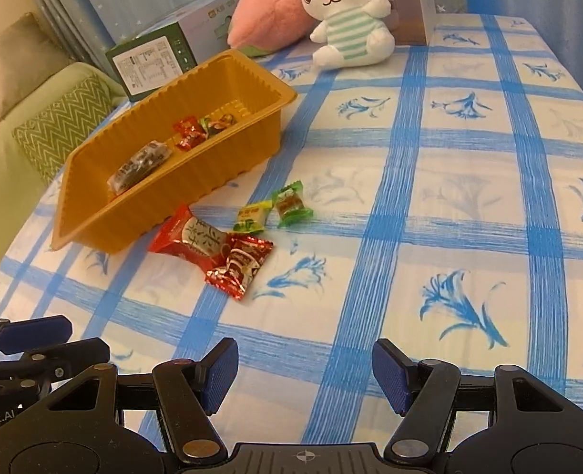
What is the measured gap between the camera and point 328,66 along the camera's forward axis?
16.87 inches

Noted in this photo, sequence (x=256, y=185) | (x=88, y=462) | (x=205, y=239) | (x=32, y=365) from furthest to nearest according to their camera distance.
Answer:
(x=256, y=185), (x=205, y=239), (x=32, y=365), (x=88, y=462)

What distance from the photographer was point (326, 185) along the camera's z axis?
1.016 ft

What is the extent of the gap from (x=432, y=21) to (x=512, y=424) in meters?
0.595

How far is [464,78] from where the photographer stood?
0.358 m

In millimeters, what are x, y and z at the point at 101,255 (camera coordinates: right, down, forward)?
(-210, 18, 356)

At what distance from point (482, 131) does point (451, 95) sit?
0.242 ft

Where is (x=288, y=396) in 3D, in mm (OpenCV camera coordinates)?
(-2, 97, 202)

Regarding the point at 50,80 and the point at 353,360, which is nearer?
the point at 353,360

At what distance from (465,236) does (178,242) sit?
0.214 meters

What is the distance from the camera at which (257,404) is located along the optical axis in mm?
205

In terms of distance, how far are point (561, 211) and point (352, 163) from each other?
0.616ft

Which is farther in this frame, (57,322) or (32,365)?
(57,322)

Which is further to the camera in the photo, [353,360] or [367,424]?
[353,360]

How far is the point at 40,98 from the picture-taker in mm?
1086

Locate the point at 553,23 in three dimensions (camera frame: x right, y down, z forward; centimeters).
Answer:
(46.8, -40.3, 43.0)

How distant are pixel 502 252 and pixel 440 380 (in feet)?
0.579

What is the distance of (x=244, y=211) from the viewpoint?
301 millimetres

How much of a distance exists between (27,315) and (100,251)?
14.6cm

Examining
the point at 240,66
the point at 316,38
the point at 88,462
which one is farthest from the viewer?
the point at 316,38

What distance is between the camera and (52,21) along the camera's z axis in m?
1.129

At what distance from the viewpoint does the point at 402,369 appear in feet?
0.311

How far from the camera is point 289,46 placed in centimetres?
57.7
